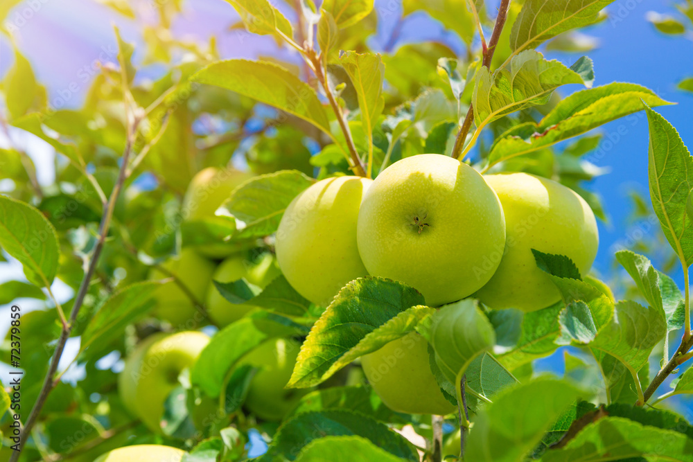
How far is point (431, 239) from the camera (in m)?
0.42
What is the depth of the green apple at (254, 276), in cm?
74.1
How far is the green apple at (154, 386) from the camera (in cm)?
69.1
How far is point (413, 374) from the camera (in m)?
0.47
